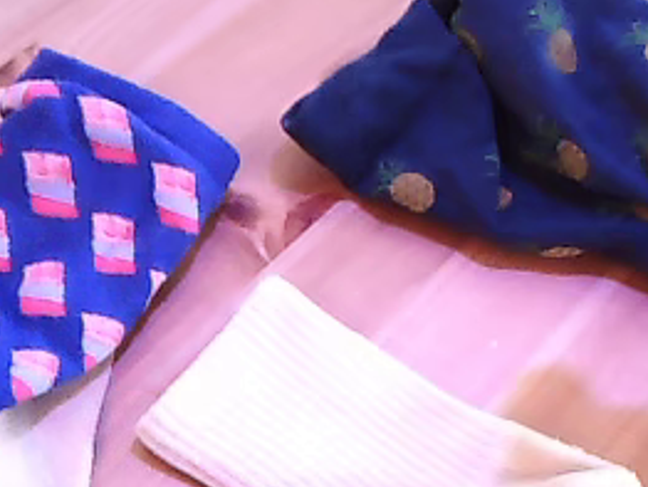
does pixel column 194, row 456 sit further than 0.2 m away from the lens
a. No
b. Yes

b. Yes

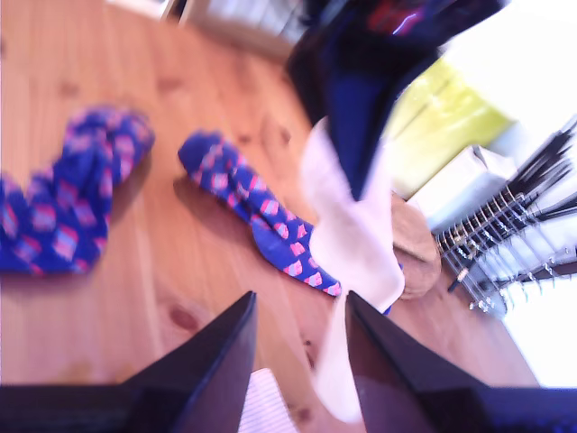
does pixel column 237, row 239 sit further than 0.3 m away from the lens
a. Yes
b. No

a. Yes

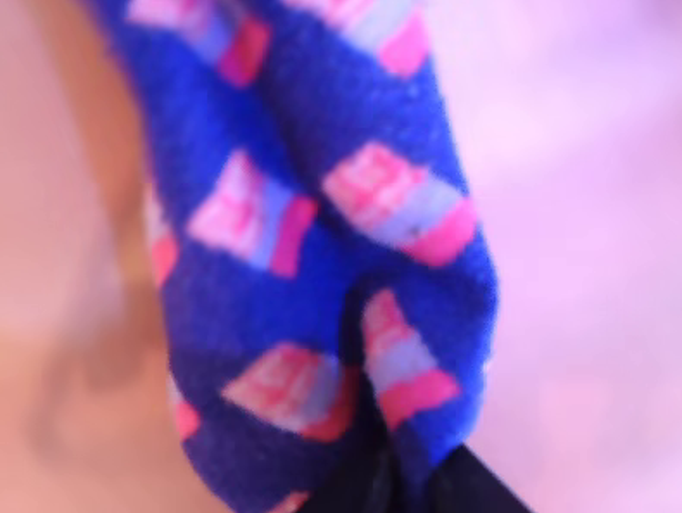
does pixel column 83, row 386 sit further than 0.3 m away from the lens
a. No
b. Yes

a. No

